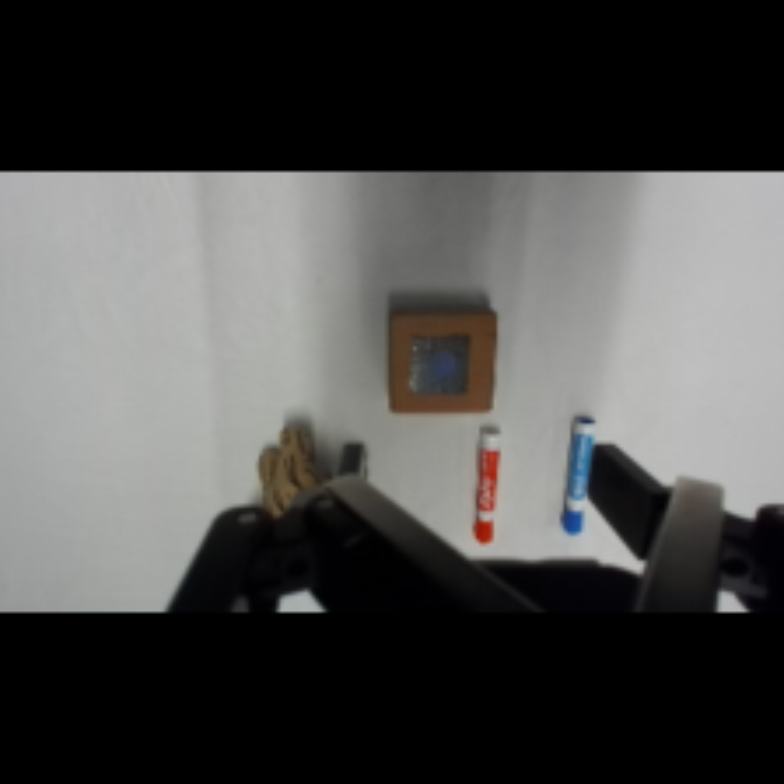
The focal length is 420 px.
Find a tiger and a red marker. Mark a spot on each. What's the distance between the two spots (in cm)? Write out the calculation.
Tiger: at (285, 474), depth: about 38.9 cm
Red marker: at (488, 484), depth: about 41.9 cm
Difference in the image plane: about 19.4 cm
Depth difference = 41.9 - 38.9 = 3.0 cm
Straight-line distance = sqrt(difference in the image plane^2 + depth difference^2) = sqrt(19.4^2 + 3.0^2) = 19.6 cm
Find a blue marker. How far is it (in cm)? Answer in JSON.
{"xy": [575, 474], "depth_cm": 42.1}
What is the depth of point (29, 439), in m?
0.409
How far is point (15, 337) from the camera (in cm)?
38.1
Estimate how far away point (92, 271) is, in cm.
36.7
